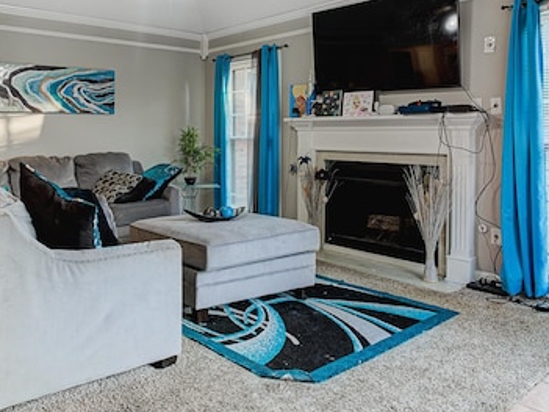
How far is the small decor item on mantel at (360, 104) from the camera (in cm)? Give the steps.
Opposite edges: (342, 103), (374, 103)
Actual size ≈ 30.1 cm
Size in pixels = 374 - 342 = 32 px
Focal length ≈ 500 px
Depth = focal length × actual size / size in pixels = 500 × 30.1 / 32 = 470.3 cm
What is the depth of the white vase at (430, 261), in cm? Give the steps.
Opposite edges: (431, 244), (431, 283)
Actual size ≈ 29.9 cm
Size in pixels = 283 - 244 = 39 px
Depth = focal length × actual size / size in pixels = 500 × 29.9 / 39 = 383.3 cm
